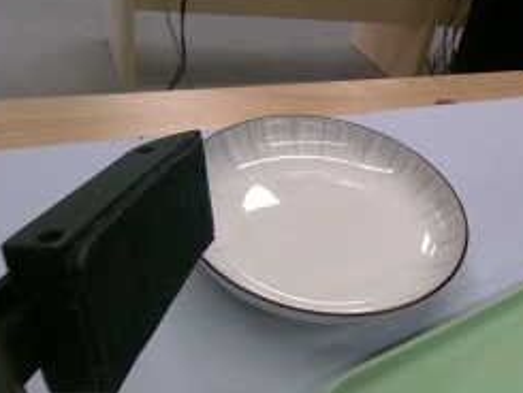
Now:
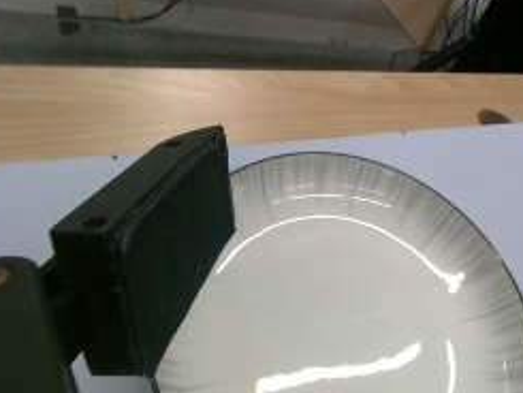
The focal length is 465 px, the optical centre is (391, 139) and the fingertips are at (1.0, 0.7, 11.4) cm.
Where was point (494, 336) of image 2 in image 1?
[435, 224]
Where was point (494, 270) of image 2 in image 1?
[433, 181]
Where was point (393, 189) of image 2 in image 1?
[352, 137]
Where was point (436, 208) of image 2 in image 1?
[387, 146]
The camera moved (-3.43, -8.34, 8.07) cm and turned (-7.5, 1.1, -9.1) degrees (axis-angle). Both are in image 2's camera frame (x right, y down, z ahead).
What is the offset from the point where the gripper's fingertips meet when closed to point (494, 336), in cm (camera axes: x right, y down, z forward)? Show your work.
Same point in image 1: (435, 224)
Lens distortion: small
With the camera's turn undone = (435, 224) rotated by (7.5, -1.1, 9.1) degrees = (416, 167)
Disparity in y = 167 - 336 = -169 px
Pixels from centre = 167 - 139 = 28 px
Depth = (focal length * move down - pixels from centre * move ahead) / disparity = (465 * (-8.34) - 28 * 8.07) / (-169) = (-3878.1 - 225.96) / (-169) = -4104.06 / (-169) = 24.3 cm
Right of the camera = (x - centre x) * depth / focal length = (494 - 391) * 24.3 / 465 = 5.4 cm
Down from the camera = (y - centre y) * depth / focal length = (336 - 139) * 24.3 / 465 = 10.3 cm
From the fingertips = (right, down, depth) - fingertips = (5.4, 10.3, 24.3) - (1.0, 0.7, 11.4) = (4.4, 9.6, 12.9) cm
Between the fingers? no
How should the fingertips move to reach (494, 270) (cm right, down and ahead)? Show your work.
Same point in image 1: (433, 181)
Lens distortion: small
With the camera's turn undone = (433, 181) rotated by (7.5, -1.1, 9.1) degrees = (422, 126)
Disparity in y = 126 - 270 = -144 px
Pixels from centre = 126 - 139 = -13 px
Depth = (focal length * move down - pixels from centre * move ahead) / disparity = (465 * (-8.34) - (-13) * 8.07) / (-144) = (-3878.1 - (-104.91)) / (-144) = -3773.19 / (-144) = 26.2 cm
Right of the camera = (x - centre x) * depth / focal length = (494 - 391) * 26.2 / 465 = 5.8 cm
Down from the camera = (y - centre y) * depth / focal length = (270 - 139) * 26.2 / 465 = 7.4 cm
From the fingertips = (right, down, depth) - fingertips = (5.8, 7.4, 26.2) - (1.0, 0.7, 11.4) = (4.8, 6.7, 14.8) cm
Between the fingers? no
